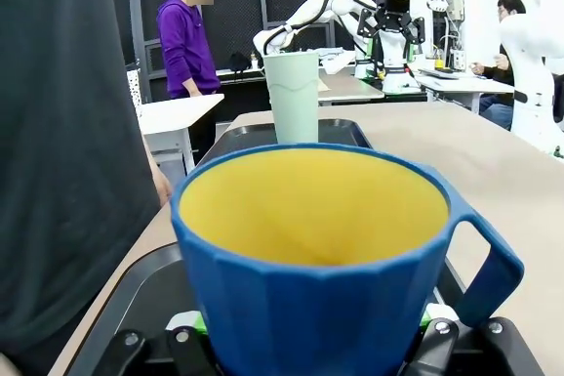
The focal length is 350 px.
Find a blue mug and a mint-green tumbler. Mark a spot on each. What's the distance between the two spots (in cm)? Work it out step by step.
Blue mug: at (322, 276), depth ≈ 6.0 cm
Mint-green tumbler: at (294, 96), depth ≈ 52.0 cm
Offset across the image ≈ 15.0 cm
Depth offset = 52.0 - 6.0 = 46.0 cm
Distance = √(offset across the image² + depth offset²) = √(15.0² + 46.0²) = 48.4 cm
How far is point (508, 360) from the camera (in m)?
0.078
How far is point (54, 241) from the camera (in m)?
0.268
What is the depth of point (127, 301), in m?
0.239
